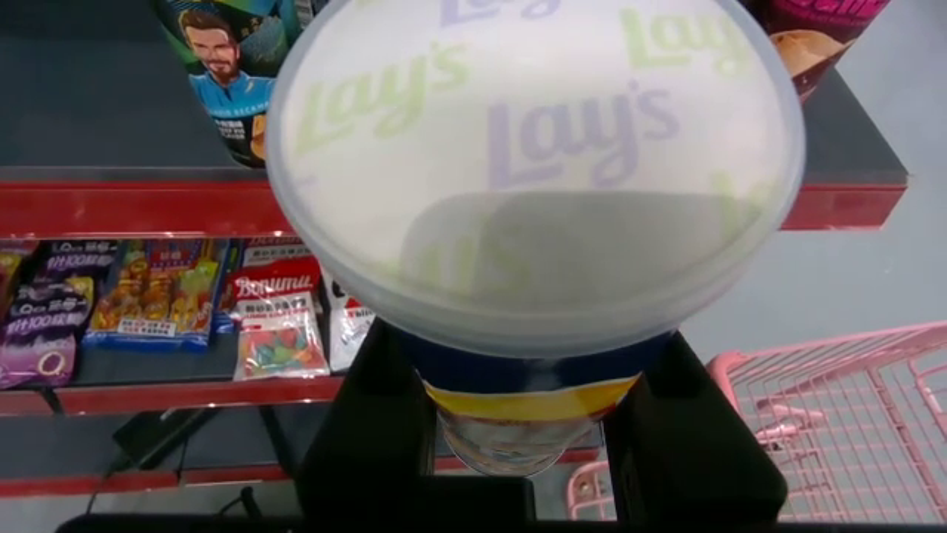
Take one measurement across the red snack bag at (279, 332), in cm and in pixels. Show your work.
True size ≈ 16.4 cm
Edges: (276, 262), (281, 376)
Apparent size = √((281 − 276)² + (376 − 262)²) = 114 px
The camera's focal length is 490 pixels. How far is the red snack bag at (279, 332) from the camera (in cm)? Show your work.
Depth = focal length × true size ÷ apparent size = 490 × 16.4 ÷ 114 = 70.5 cm
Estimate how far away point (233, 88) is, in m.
0.271
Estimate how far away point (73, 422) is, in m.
0.978
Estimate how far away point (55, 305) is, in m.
0.695
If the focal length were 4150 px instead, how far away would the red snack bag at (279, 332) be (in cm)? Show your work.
Depth = focal length × true size ÷ apparent size = 4150 × 16.4 ÷ 114 = 597.0 cm
